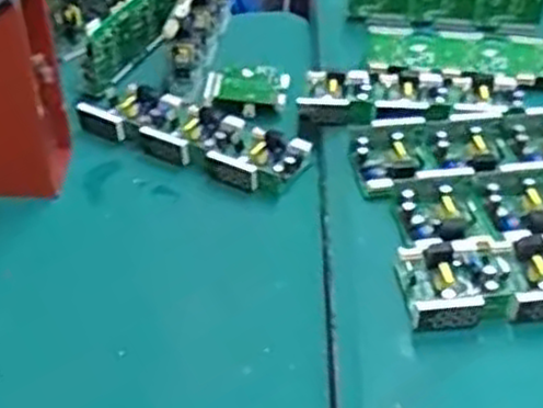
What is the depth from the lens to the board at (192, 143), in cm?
74.0
